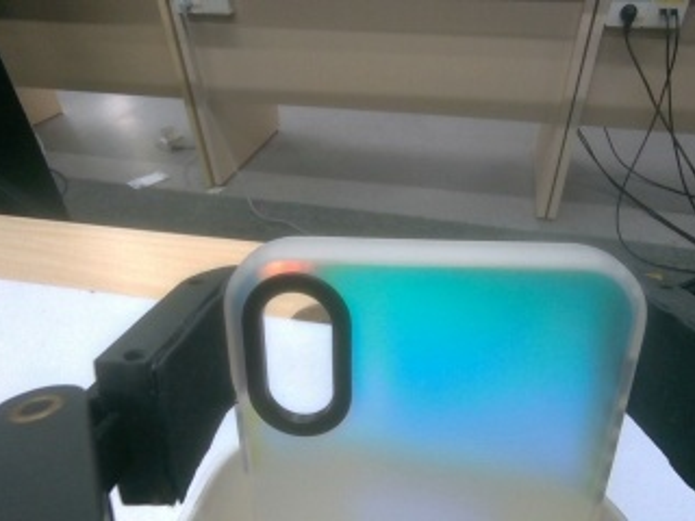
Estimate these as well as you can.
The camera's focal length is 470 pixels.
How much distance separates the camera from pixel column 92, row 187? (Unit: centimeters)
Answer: 180.7 centimeters or so.
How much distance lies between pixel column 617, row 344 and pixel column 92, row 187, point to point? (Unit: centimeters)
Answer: My estimate is 201.7 centimeters.
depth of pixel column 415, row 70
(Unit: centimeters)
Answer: 136.0 centimeters or so.
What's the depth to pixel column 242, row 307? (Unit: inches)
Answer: About 2.8 inches.
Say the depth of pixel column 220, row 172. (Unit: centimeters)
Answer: Depth: 175.0 centimeters.
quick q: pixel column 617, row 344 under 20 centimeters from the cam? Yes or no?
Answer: yes
